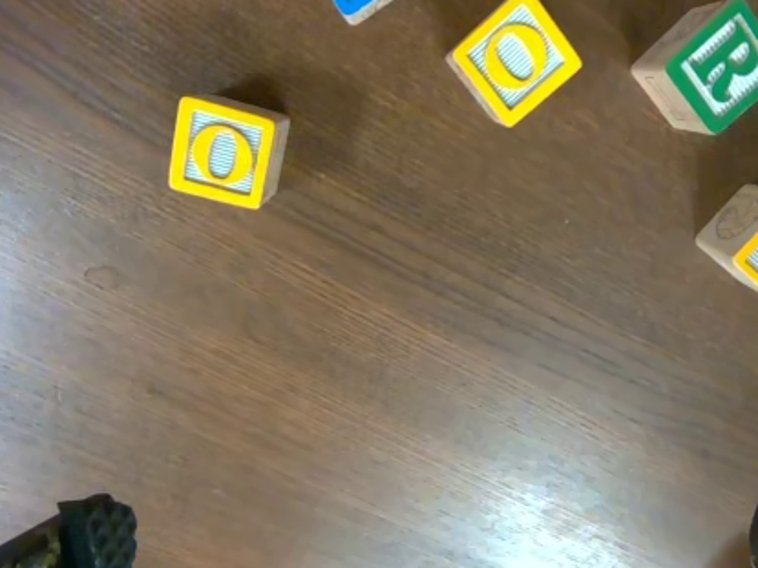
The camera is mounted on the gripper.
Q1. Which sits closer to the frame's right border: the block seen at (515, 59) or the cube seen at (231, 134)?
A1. the block

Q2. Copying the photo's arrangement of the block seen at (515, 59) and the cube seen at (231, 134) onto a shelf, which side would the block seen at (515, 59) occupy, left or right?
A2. right

